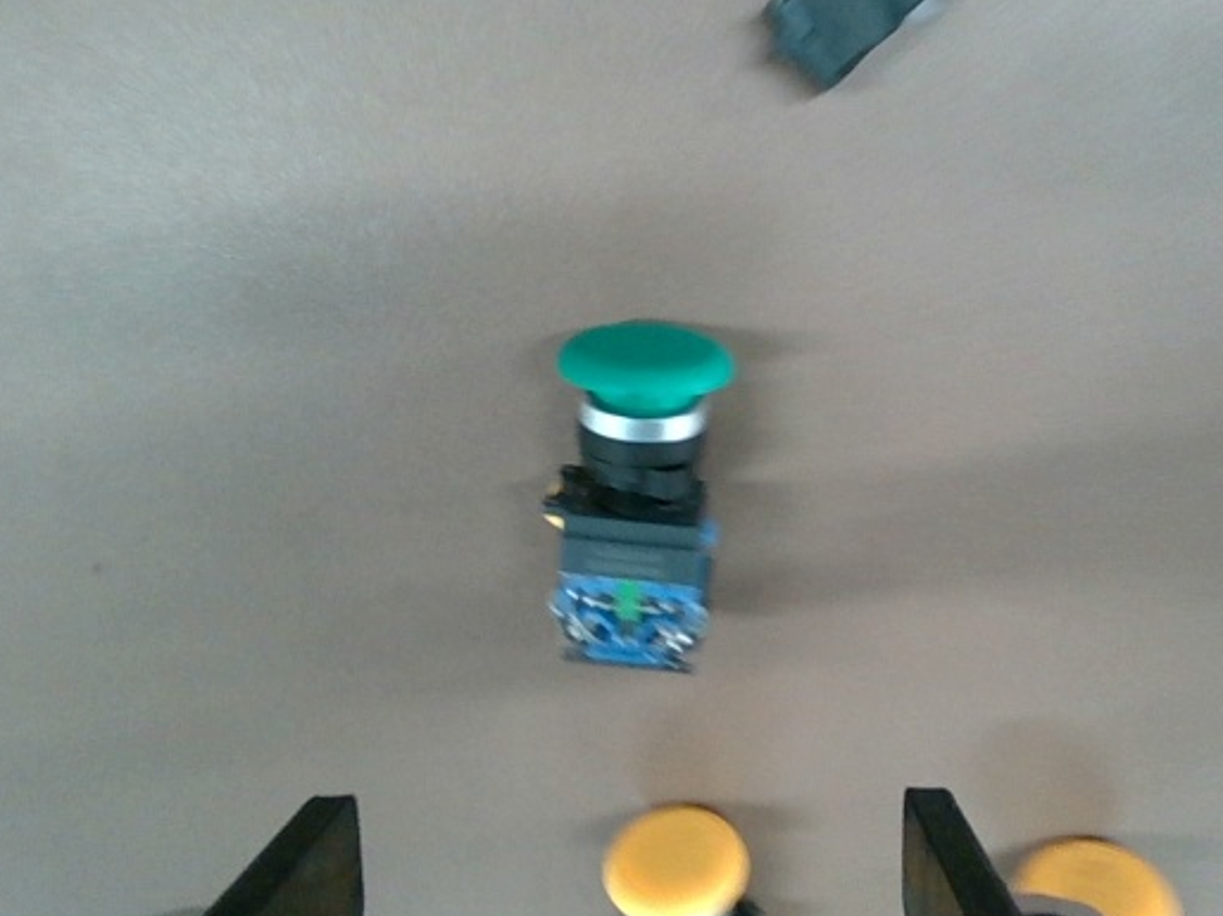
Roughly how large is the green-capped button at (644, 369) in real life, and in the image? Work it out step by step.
Real span: about 3.8 cm
Opposite edges: (560, 369), (734, 369)
Span in the image = 734 - 560 = 174 px
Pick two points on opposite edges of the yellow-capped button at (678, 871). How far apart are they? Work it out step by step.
Real span: about 3.7 cm
Opposite edges: (630, 823), (723, 915)
Span in the image = sqrt((723 - 630)^2 + (915 - 823)^2) = 131 px
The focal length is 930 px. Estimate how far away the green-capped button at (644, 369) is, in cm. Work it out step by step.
Depth = focal length * real span / span in the image = 930 * 3.8 / 174 = 20.3 cm
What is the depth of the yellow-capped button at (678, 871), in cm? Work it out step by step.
Depth = focal length * real span / span in the image = 930 * 3.7 / 131 = 26.3 cm
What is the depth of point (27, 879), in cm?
29.5
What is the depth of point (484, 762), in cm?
26.9
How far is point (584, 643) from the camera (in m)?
0.223
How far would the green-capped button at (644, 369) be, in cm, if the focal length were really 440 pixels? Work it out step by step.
Depth = focal length * real span / span in the image = 440 * 3.8 / 174 = 9.6 cm
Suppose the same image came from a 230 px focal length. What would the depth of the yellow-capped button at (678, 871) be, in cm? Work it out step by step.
Depth = focal length * real span / span in the image = 230 * 3.7 / 131 = 6.5 cm
